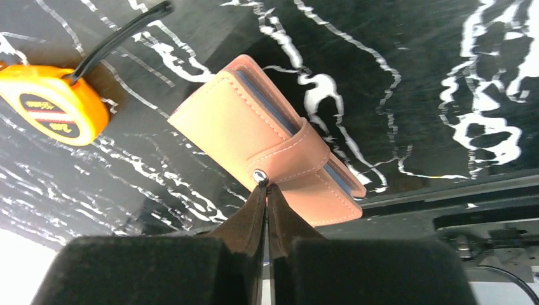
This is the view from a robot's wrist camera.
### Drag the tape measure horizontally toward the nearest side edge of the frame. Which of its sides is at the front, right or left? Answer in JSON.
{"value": "left"}

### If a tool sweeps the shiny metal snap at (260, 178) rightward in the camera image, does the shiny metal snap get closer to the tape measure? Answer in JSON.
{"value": "no"}

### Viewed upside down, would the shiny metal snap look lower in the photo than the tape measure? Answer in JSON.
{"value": "no"}

